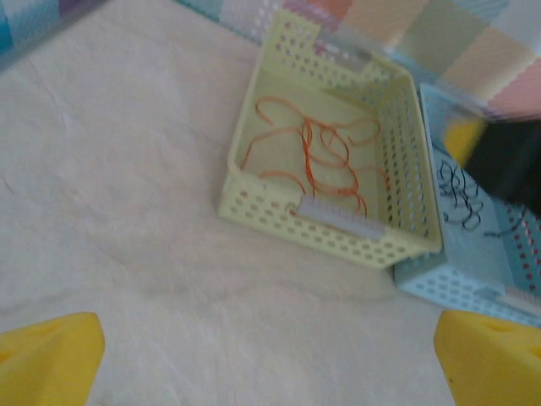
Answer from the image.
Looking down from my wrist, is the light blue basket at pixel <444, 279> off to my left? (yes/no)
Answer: no
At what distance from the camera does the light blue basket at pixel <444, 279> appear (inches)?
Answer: 12.4
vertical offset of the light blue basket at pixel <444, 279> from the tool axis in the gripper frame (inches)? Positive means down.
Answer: 5.1
